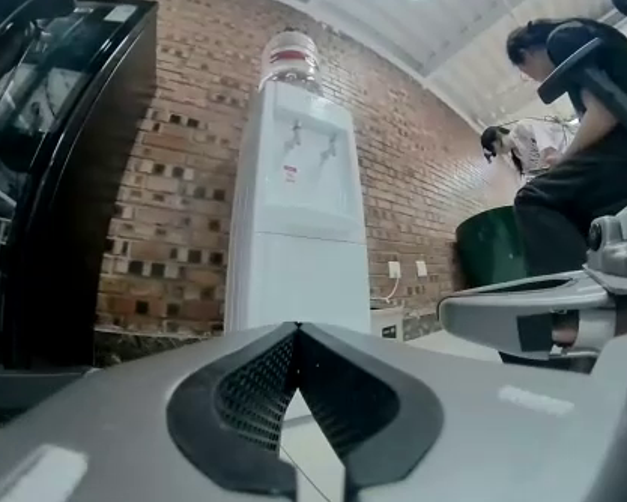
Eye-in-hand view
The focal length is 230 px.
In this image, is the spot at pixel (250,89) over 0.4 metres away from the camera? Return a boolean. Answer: True
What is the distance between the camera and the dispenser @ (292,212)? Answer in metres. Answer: ~0.464 metres
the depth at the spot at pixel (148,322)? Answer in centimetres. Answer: ~60.2 centimetres
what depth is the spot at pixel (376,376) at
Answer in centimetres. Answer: ~7.2 centimetres
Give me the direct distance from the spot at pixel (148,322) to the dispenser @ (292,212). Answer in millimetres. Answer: ~581 millimetres
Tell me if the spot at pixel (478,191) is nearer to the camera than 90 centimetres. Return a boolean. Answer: False
